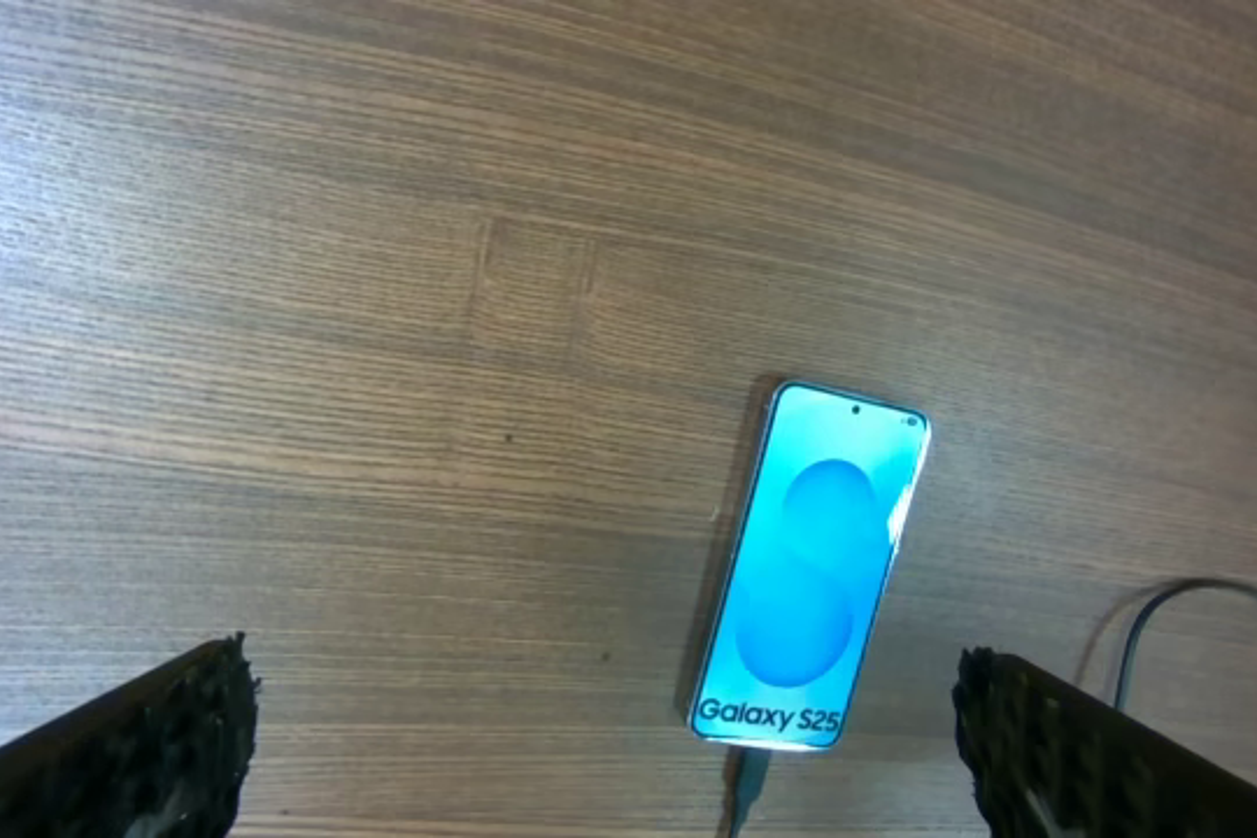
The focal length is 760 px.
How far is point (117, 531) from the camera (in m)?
0.240
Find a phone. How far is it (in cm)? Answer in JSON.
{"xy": [843, 445], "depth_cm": 29.4}
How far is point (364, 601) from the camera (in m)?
0.264
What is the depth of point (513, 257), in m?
0.260
